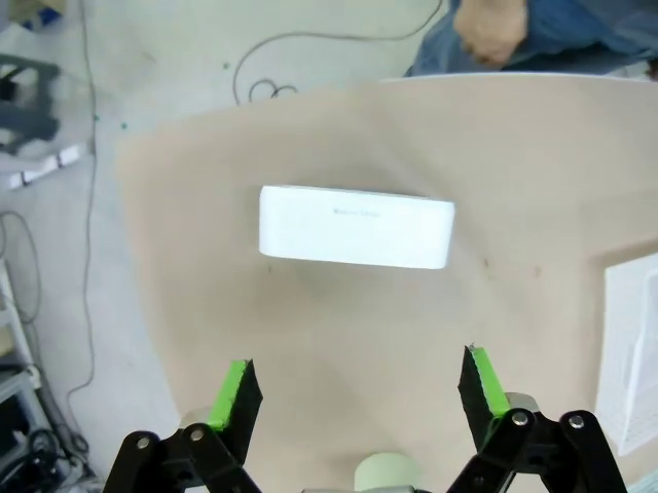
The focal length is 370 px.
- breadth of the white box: 4.8 cm.
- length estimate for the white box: 13.3 cm.
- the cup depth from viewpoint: 32.0 cm.
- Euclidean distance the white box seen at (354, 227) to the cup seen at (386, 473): 25.0 cm.
